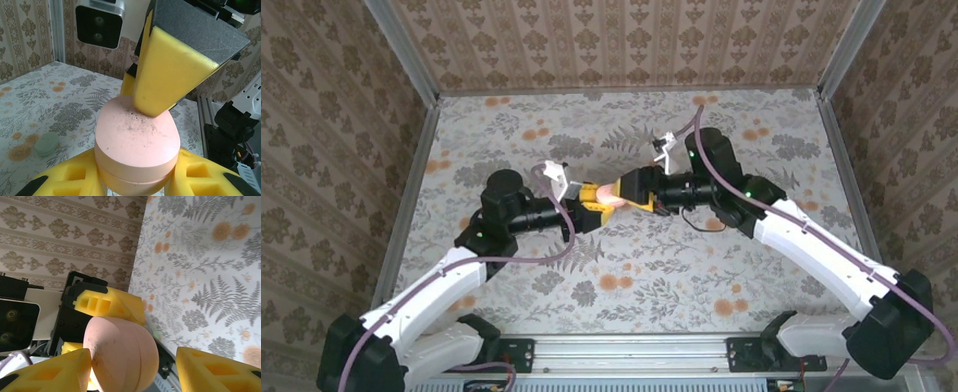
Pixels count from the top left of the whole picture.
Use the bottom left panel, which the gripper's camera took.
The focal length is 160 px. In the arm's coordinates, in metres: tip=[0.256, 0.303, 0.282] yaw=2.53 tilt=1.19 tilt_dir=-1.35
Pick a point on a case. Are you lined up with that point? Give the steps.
Case: pixel (122, 351)
Going straight down, the gripper lands at: (133, 354)
Offset right in the image ~ 0.012 m (measured parallel to the ground, though from here the point appears left of the landing spot)
Offset up in the image ~ 0.004 m
Image right, in the arm's axes = (cos(yaw), sin(yaw)) = (cos(2.53), sin(2.53)) = (-0.819, 0.574)
Image up, in the arm's axes = (-sin(yaw), cos(yaw)) = (-0.574, -0.819)
Move = offset right * image right + offset up * image up = 0.012 * (-0.819, 0.574) + 0.004 * (-0.574, -0.819) = (-0.012, 0.004) m
Target = tip + move = (0.256, 0.303) + (-0.012, 0.004) = (0.244, 0.307) m
Distance to move = sqrt((-0.012)**2 + 0.004**2) = 0.013 m
Lined up (within 0.02 m)? 0.013 < 0.02, so yes
